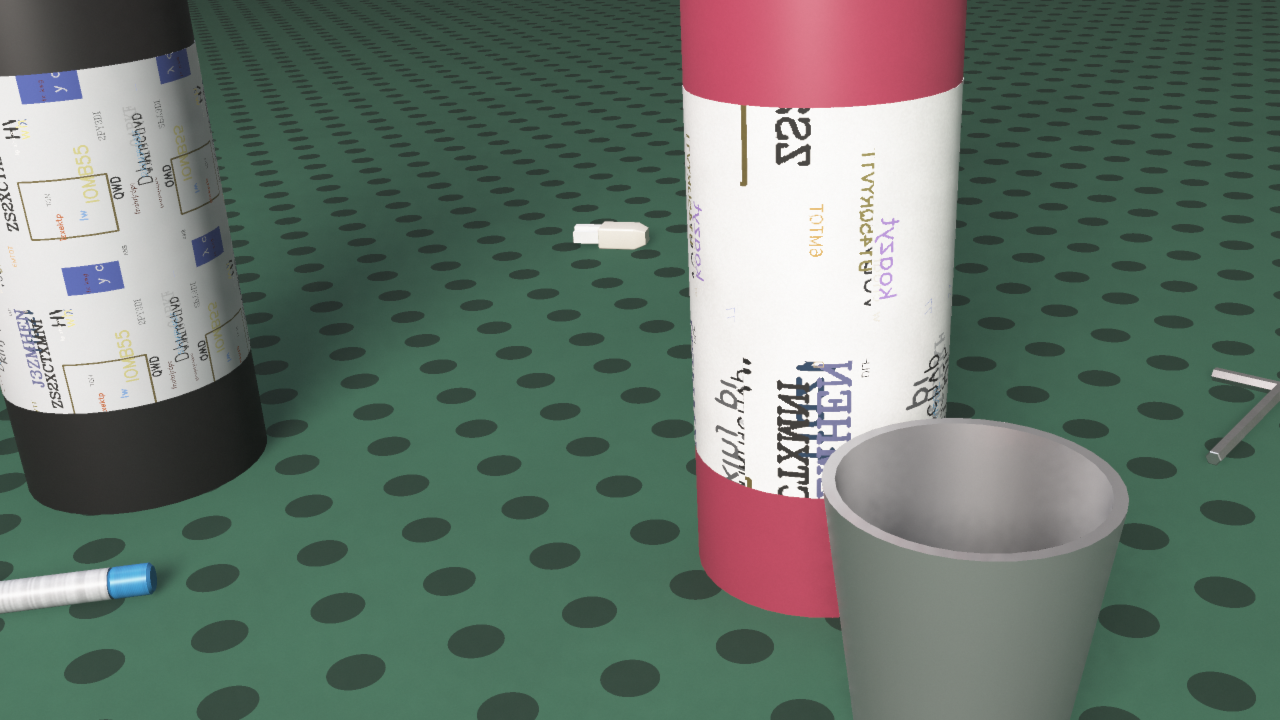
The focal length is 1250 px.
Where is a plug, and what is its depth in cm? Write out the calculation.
Location: (613, 235)
Edge pixels: (573, 236), (648, 236)
Apparent size = 648 - 573 = 75 px
Physical size ~ 4.3 cm
Depth = focal length * physical size / apparent size = 1250 * 4.3 / 75 = 71.7 cm
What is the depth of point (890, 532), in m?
0.309
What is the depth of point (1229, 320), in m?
0.563
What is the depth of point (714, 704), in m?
0.334
